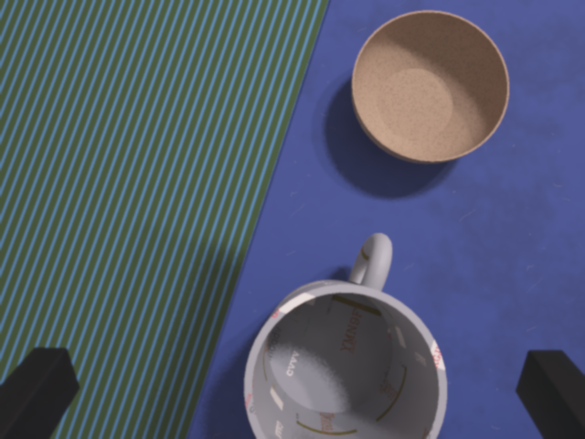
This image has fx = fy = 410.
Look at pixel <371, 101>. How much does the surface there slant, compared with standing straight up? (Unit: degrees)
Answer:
58°
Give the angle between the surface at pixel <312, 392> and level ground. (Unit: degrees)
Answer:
0°
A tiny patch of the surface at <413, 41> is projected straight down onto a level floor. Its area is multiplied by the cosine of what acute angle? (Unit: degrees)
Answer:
48°
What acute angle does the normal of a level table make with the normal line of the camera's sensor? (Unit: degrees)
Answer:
6°
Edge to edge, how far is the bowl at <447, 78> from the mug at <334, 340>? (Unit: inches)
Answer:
1.8 inches
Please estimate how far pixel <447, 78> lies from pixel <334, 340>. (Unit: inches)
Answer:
6.9 inches
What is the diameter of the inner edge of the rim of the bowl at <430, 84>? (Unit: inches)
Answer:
3.3 inches
